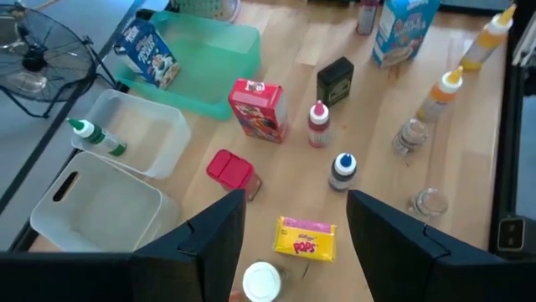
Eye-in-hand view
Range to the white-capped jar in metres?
0.311
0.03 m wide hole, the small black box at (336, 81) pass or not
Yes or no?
no
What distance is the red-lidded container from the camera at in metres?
0.401
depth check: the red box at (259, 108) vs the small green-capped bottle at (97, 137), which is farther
small green-capped bottle
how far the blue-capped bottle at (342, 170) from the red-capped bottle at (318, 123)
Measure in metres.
0.083
